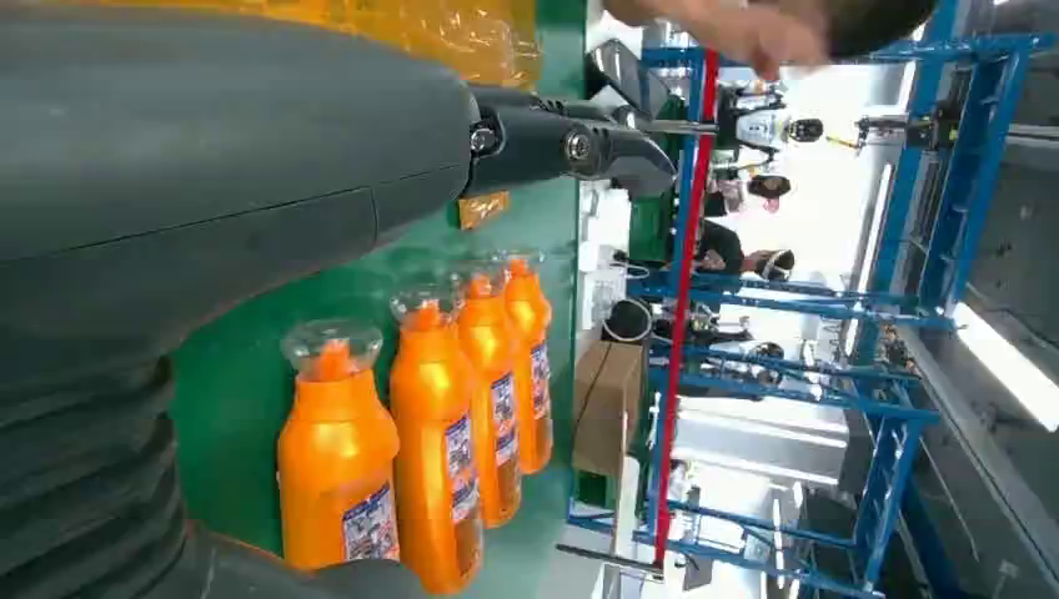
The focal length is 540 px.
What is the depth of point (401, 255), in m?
0.47
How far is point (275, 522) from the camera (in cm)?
36.2
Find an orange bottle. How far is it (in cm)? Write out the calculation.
Position in the image: (359, 486)
Endpoints: (277, 445), (397, 443)
Apparent span = √((397 - 277)² + (445 - 443)²) = 120 px
Physical span ≈ 7.7 cm
Distance from the camera = focal length × physical span / apparent span = 540 × 7.7 / 120 = 34.6 cm
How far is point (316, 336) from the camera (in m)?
0.35
